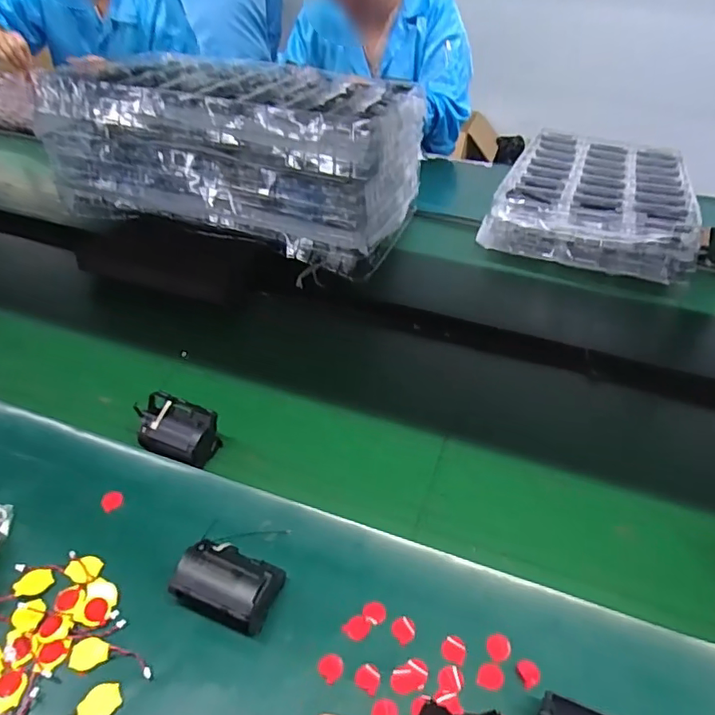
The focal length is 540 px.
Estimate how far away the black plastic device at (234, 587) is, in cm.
38.2
